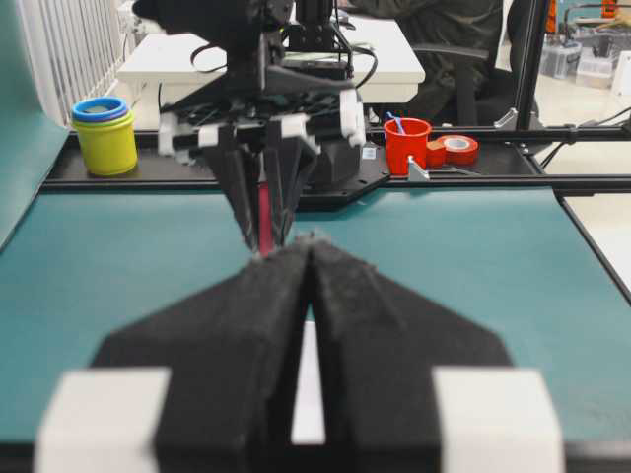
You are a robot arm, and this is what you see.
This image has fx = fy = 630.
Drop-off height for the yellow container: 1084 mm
- Please compare the point at (324, 131) and the red cup located at (408, 145) and say which is nearer to the camera.
= point at (324, 131)
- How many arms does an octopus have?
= An octopus has eight arms.
- Depth of the point at (20, 206) from the viewer (cm)?
= 71.1
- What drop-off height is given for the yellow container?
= The drop-off height given is 1084 mm.
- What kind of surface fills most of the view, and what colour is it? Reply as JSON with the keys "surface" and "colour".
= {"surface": "tabletop", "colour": "teal"}
- Could you estimate how far the point at (129, 235) is from the camera (cm)?
= 68.7
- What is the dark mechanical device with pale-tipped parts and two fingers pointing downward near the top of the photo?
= It is a robot gripper.
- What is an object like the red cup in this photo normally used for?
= It is normally used for holding drinks or small items.
